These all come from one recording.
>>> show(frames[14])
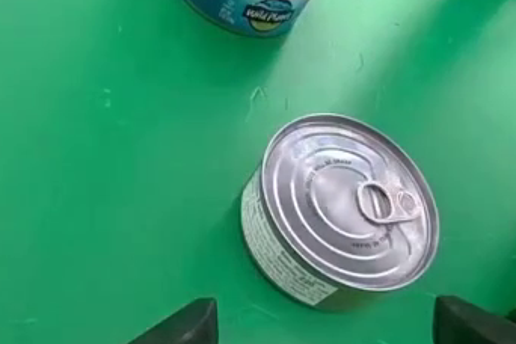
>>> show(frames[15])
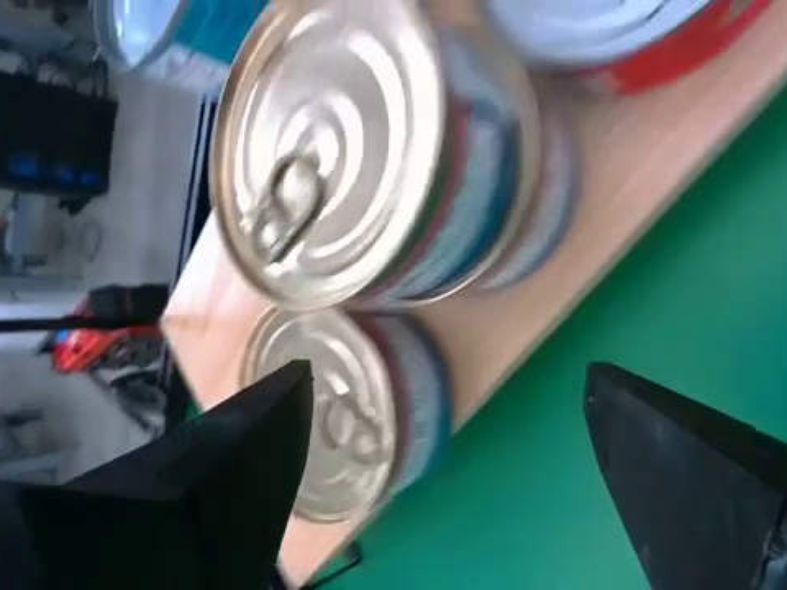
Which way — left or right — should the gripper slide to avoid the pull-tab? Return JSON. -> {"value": "right"}
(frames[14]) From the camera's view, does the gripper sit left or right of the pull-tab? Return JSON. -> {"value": "left"}
